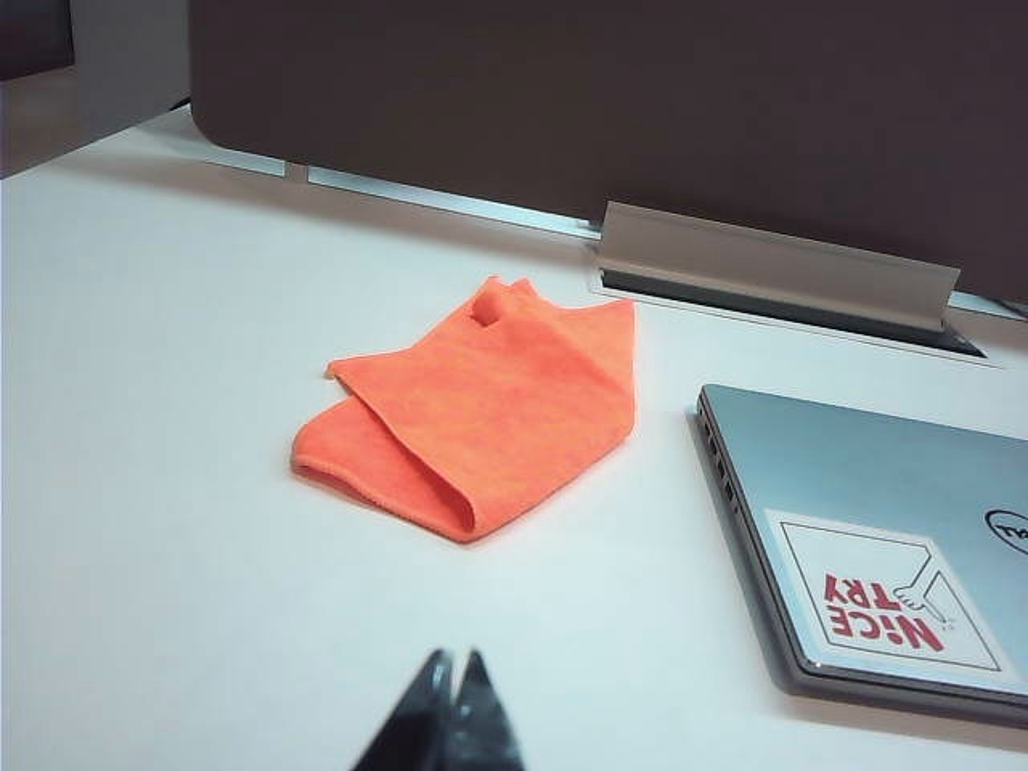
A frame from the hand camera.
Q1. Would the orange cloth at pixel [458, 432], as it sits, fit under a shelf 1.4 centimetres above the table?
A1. No.

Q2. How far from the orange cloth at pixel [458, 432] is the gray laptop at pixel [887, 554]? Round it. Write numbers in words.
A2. Twenty-two centimetres.

